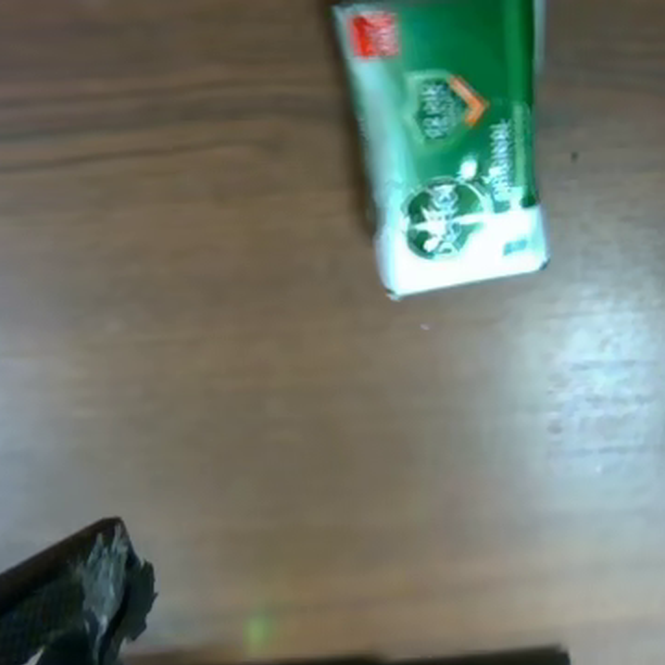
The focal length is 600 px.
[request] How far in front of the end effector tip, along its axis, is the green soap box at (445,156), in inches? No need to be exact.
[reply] Approximately 4 in.
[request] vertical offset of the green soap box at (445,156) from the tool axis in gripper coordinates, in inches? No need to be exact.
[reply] Up: 2 in.
